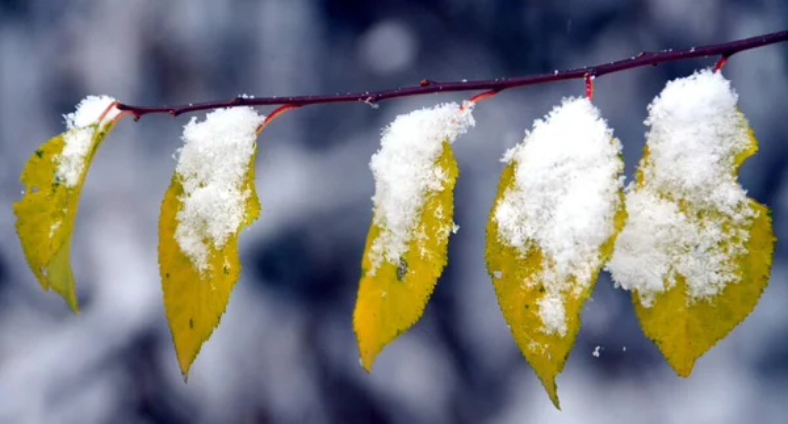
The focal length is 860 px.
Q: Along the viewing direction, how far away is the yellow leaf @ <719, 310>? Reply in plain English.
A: The depth of the yellow leaf @ <719, 310> is 15.2cm.
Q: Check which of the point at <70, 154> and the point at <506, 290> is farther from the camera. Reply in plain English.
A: In terms of distance to the camera, between the point at <70, 154> and the point at <506, 290> the larger belongs to the point at <70, 154>.
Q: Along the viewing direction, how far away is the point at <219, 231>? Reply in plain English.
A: Seen from the camera, the point at <219, 231> lies at a depth of 17.6cm.
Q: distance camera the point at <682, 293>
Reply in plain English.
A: The depth of the point at <682, 293> is 15.3cm.
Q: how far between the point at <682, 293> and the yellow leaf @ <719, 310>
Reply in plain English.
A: The Euclidean distance from the point at <682, 293> to the yellow leaf @ <719, 310> measures 0.7cm.
